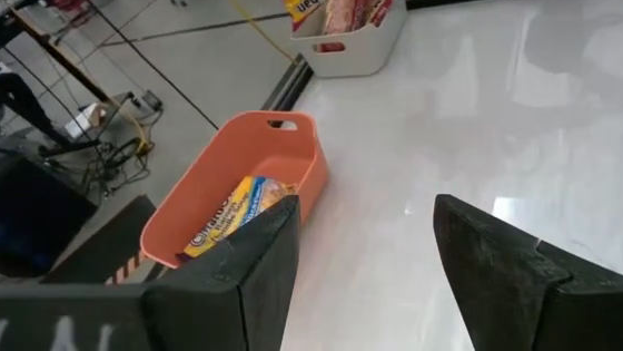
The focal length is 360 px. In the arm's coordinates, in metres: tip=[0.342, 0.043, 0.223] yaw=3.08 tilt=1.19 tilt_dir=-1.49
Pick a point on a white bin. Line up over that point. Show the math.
White bin: pixel (353, 37)
Going straight down, the gripper lands: below the image
Offset right in the image: about -0.035 m
Offset up in the image: about 0.408 m
Image right, in the arm's axes = (cos(yaw), sin(yaw)) = (cos(3.08), sin(3.08)) = (-0.998, 0.062)
Image up, in the arm's axes = (-sin(yaw), cos(yaw)) = (-0.062, -0.998)
Move = offset right * image right + offset up * image up = -0.035 * (-0.998, 0.062) + 0.408 * (-0.062, -0.998) = (0.010, -0.409) m
Goal = tip + move = (0.342, 0.043) + (0.010, -0.409) = (0.352, -0.366) m
Distance to move = sqrt(0.010^2 + (-0.409)^2) = 0.409 m
Lined up already (within 0.02 m)? 0.409 >= 0.02, so no
